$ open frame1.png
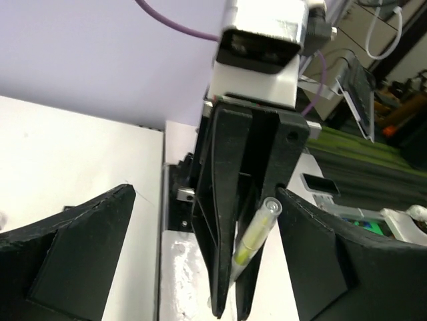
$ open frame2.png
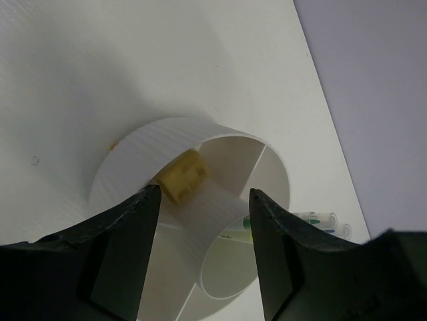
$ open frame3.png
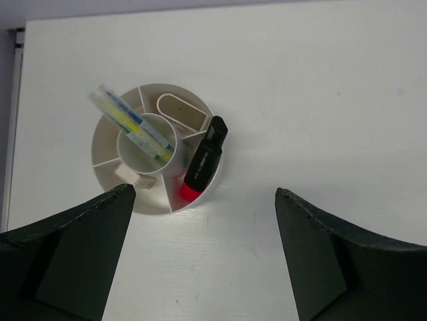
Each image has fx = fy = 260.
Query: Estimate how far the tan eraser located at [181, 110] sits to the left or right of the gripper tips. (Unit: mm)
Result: 33 to the left
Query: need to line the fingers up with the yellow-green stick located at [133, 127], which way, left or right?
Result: left
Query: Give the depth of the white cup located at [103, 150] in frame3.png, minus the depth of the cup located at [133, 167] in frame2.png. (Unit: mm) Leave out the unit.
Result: 139
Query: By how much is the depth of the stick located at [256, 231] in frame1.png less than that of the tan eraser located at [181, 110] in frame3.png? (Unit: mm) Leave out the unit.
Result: 189
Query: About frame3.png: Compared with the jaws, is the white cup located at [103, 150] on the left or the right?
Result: left
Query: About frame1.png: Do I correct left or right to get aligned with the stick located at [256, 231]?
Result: right
